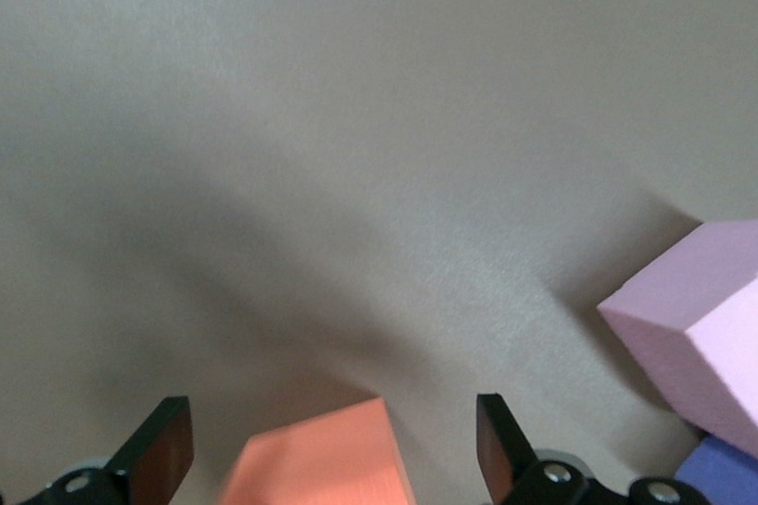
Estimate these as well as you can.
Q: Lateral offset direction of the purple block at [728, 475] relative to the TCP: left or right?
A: Right.
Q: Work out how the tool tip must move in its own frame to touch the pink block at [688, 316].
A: Right by 11.6 centimeters, up by 3.1 centimeters and back by 0.4 centimeters.
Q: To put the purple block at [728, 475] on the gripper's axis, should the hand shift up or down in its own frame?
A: Down.
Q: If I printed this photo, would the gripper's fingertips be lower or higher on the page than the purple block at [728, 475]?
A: Higher.
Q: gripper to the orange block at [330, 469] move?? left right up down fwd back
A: Left by 0.1 centimeters, down by 1.1 centimeters and back by 2.0 centimeters.
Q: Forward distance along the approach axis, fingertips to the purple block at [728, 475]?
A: Roughly 1.6 centimeters.
